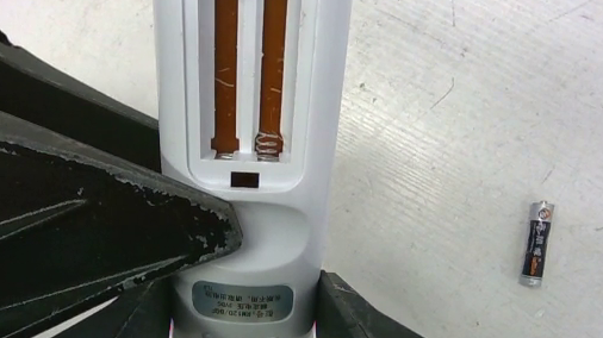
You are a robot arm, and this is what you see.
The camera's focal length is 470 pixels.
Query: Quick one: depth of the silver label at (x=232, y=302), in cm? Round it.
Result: It's about 13cm away.
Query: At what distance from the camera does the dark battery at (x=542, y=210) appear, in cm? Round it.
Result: Somewhere near 24cm.
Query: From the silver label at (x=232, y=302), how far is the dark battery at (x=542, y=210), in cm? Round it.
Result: Estimated: 19cm.
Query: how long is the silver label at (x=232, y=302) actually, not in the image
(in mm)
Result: around 27mm
